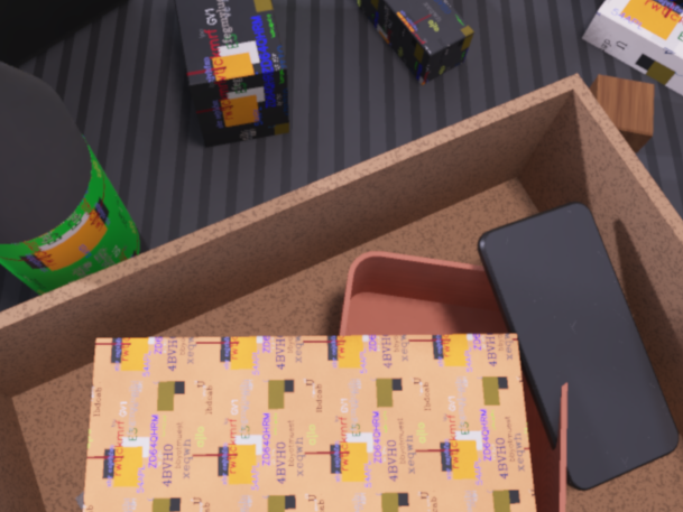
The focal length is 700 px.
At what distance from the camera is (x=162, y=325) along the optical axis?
0.456 metres

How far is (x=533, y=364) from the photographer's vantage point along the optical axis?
0.390 metres

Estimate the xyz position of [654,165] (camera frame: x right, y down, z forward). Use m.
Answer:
(0.236, -0.069, 0.534)

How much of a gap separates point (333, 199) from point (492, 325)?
0.157 metres

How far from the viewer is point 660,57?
21.26 inches

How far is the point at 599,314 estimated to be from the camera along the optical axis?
1.320 feet

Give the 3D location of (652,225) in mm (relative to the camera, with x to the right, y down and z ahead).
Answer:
(175, -17, 399)

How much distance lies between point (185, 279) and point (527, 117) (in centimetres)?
22.5

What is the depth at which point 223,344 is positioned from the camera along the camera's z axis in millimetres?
365

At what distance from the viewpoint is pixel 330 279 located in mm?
487

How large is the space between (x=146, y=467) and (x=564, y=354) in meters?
0.232

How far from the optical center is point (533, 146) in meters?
0.474

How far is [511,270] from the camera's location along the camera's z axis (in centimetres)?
39.5

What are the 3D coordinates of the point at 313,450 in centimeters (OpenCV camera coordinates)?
(-1.4, 9.8, 35.5)

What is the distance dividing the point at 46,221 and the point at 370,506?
21.0 centimetres

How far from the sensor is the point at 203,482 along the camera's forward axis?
0.346 m
